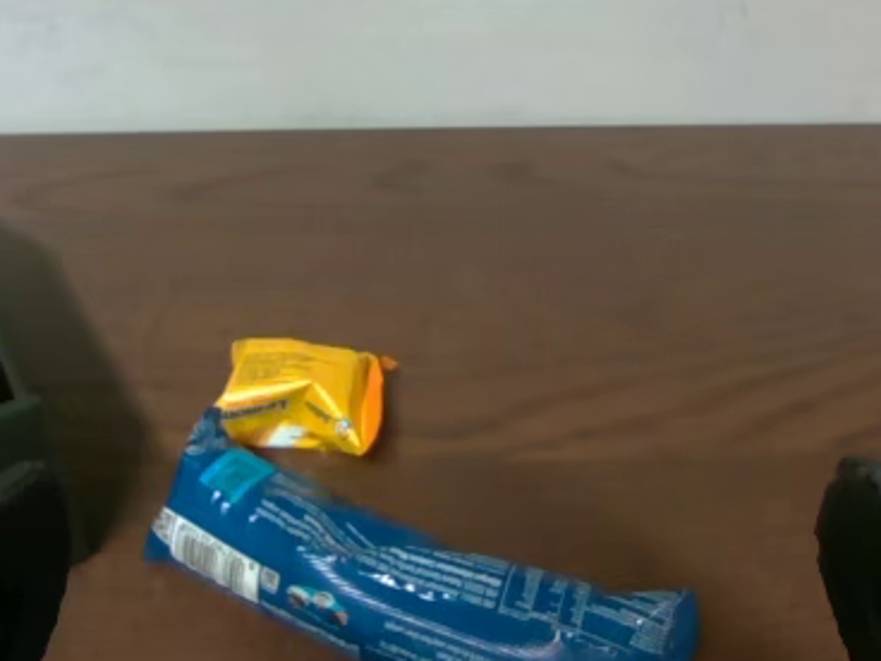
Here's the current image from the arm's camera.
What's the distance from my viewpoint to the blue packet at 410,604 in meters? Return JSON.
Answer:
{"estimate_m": 0.222}
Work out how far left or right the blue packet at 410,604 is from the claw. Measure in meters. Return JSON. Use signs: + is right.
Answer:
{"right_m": -0.008}
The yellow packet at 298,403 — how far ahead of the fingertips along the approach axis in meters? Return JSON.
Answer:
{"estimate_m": 0.180}
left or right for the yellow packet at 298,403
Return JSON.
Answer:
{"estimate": "left"}
